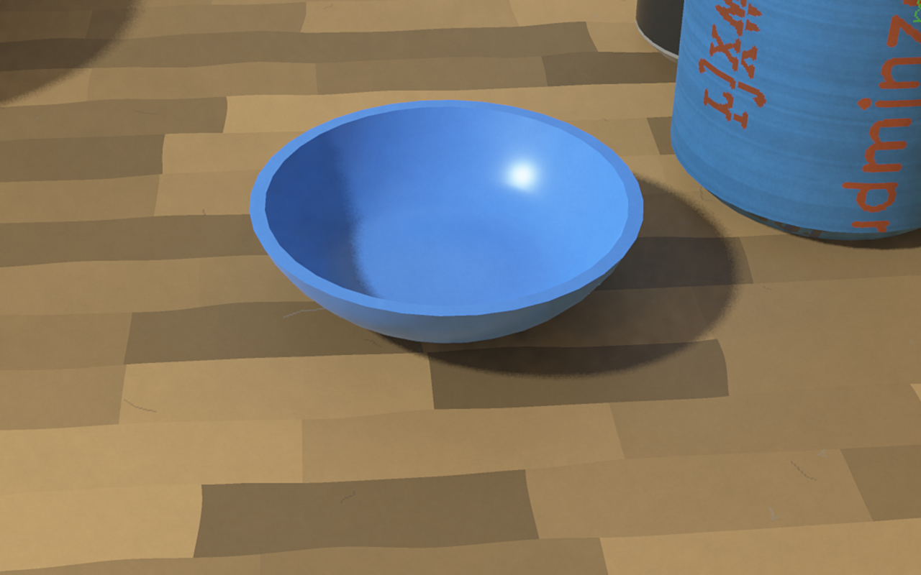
[request] How far is the bowl seen at (446, 218) from me, looking through this camera, in centimetres? Tell me briefly.
[reply] About 32.6 cm.
[request] How far is the spot at (272, 140) from me, looking through this camera, in centimetres? Tell me briefly.
[reply] About 35.9 cm.
[request] How far is the spot at (194, 87) from me, looking through this camera, in centimetres? Tell me briefly.
[reply] About 38.0 cm.
[request] How far is the spot at (835, 380) from me, looking through this camera, in centimetres? Tell me briefly.
[reply] About 29.0 cm.
[request] How far is the spot at (556, 140) from me, looking through this camera, in centimetres? Tell me briefly.
[reply] About 32.4 cm.
[request] How far is the spot at (83, 154) from me, looking through this camera, in centimetres? Tell me briefly.
[reply] About 35.3 cm.
